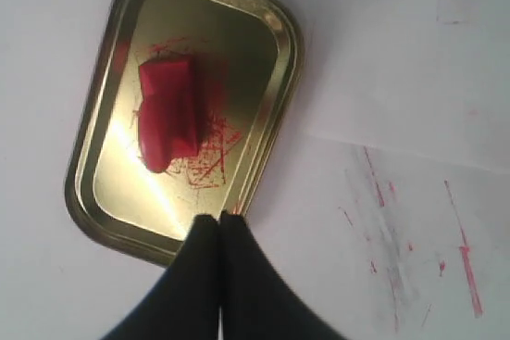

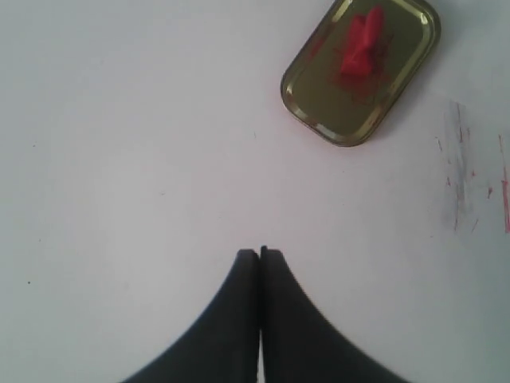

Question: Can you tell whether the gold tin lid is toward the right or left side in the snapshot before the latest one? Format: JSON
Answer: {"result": "left"}

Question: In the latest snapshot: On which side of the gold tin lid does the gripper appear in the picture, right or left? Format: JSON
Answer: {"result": "left"}

